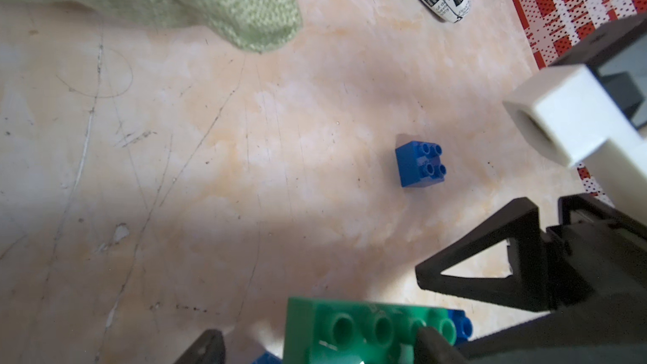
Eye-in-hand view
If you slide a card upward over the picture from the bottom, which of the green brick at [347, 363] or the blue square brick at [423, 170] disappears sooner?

The green brick.

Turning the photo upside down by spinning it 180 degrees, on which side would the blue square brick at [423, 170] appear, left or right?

Left.

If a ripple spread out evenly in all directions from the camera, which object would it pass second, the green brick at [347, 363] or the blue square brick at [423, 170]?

The blue square brick.

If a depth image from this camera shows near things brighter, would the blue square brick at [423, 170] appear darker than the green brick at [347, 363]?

Yes.

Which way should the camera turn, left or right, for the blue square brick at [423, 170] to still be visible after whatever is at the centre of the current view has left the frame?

Right.

